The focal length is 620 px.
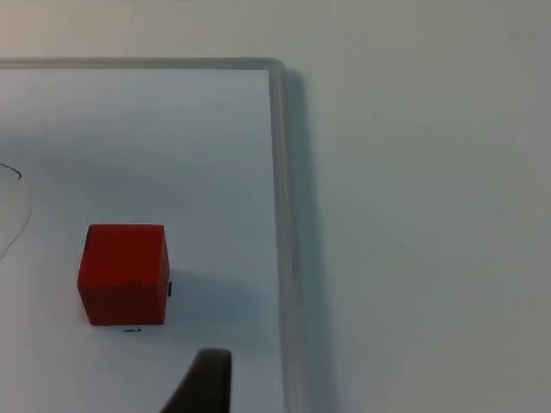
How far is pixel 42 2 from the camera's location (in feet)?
2.313

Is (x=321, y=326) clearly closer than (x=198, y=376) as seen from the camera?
No

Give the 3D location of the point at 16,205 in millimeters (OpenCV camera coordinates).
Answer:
(-204, -1, 490)

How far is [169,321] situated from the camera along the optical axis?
0.424 m

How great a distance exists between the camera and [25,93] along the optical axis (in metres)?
0.586

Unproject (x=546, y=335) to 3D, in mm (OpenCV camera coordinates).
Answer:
(184, 88, 433)

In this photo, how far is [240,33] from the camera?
2.212 ft

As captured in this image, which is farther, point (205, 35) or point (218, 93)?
point (205, 35)

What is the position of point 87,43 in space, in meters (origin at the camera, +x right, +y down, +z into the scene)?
(-0.195, -0.169, 0.654)

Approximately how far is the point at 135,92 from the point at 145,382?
29.9cm

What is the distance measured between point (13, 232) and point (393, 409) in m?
0.303

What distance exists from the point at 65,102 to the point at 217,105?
0.458ft

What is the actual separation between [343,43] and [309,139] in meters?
0.157

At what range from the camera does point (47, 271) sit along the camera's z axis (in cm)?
44.9

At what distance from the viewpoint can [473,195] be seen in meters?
0.521

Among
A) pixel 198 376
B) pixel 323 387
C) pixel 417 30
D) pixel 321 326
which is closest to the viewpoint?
pixel 198 376

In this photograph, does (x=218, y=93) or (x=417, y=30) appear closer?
(x=218, y=93)

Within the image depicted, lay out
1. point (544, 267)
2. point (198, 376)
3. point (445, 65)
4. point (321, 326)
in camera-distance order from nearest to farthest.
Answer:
point (198, 376)
point (321, 326)
point (544, 267)
point (445, 65)

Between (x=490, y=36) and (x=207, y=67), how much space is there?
30.1 centimetres

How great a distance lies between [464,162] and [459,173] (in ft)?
0.052

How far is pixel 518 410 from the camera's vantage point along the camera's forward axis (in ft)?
1.296

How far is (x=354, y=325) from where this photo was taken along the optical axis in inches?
17.04

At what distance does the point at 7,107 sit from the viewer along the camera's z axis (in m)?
0.571
